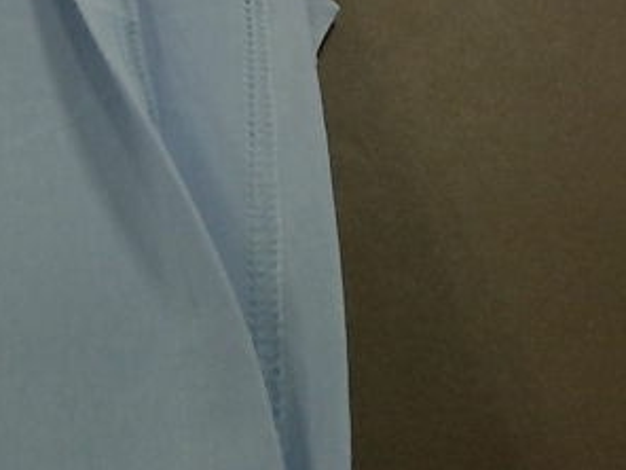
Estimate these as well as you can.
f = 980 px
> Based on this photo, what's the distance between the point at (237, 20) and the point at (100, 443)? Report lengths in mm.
About 111 mm.
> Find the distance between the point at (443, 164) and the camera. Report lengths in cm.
About 24.6 cm.
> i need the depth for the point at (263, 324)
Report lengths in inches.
About 8.2 in.
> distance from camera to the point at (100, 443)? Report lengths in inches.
About 8.4 in.
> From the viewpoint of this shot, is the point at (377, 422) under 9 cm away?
No.
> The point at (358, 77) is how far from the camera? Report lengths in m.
About 0.255 m.
